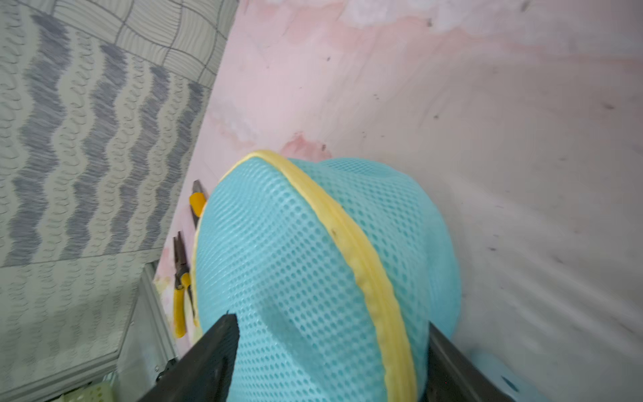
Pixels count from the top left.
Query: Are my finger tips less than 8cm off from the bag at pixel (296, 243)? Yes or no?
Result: Yes.
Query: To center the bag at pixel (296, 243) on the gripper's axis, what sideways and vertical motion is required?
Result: Left by 1.0cm / up by 3.1cm.
